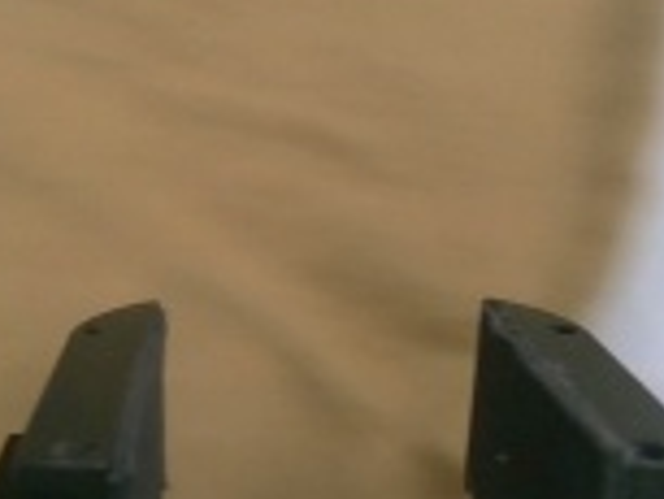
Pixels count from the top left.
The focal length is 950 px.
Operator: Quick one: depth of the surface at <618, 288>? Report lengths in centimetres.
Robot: around 15.6 cm
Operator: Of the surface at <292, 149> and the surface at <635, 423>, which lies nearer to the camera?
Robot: the surface at <635, 423>
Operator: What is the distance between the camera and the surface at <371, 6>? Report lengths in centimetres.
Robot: around 18.4 cm
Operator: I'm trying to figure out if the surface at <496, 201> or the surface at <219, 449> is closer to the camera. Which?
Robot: the surface at <219, 449>
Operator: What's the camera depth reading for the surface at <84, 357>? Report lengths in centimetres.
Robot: around 8.8 cm
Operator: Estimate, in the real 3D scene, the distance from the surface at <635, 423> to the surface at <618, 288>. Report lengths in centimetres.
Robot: around 8.2 cm
